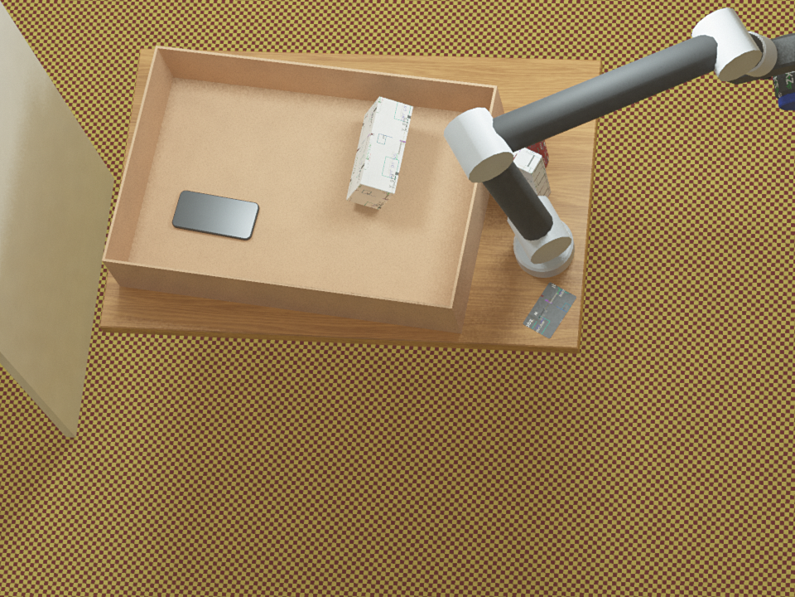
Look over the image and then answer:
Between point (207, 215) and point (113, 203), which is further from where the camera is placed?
point (113, 203)

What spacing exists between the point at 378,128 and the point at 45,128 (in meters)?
0.748

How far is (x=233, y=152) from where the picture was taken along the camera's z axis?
14.848 feet

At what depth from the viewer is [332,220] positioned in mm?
4452

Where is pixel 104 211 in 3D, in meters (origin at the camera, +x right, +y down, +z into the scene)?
(-0.582, -0.174, 5.196)

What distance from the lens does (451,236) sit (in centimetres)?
440.8

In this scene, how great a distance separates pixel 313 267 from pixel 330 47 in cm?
96.8

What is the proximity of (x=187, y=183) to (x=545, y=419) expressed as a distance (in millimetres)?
876

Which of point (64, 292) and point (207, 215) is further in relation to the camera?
point (64, 292)

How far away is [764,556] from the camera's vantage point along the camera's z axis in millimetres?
4778

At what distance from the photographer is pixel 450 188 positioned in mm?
4439

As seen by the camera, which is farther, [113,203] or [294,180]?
[113,203]

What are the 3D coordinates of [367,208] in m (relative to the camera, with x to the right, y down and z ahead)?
(-0.051, -0.153, 4.450)

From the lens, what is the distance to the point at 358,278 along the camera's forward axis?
173.50 inches

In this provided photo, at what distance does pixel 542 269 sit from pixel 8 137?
39.06 inches

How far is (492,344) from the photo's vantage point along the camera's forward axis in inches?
170.61

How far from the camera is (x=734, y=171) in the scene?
505.3cm
